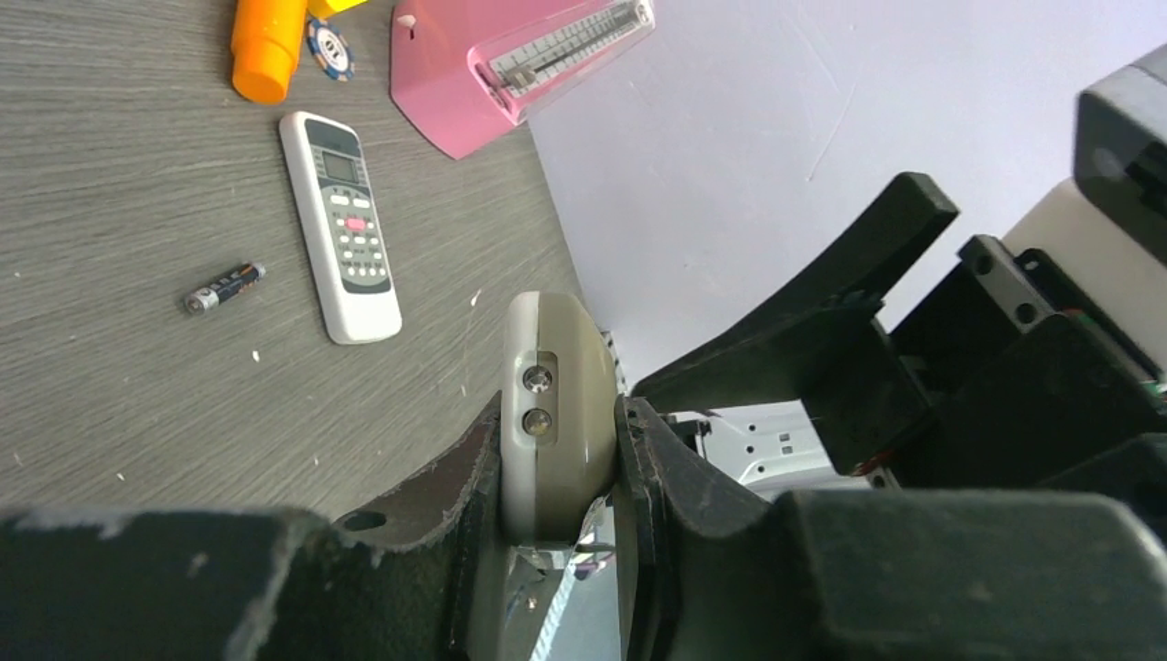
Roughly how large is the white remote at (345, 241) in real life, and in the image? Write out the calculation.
True span ~ 13.4 cm
Edge pixels: (315, 115), (369, 342)
Span in pixels = sqrt((369 - 315)**2 + (342 - 115)**2) = 233 px
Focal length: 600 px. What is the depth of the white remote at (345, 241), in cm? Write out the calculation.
Depth = focal length * true span / span in pixels = 600 * 13.4 / 233 = 34.5 cm
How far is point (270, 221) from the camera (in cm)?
31.3
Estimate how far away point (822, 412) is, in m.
0.230
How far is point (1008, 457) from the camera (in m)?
0.163
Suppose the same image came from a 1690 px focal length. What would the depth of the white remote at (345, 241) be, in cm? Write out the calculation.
Depth = focal length * true span / span in pixels = 1690 * 13.4 / 233 = 97.2 cm
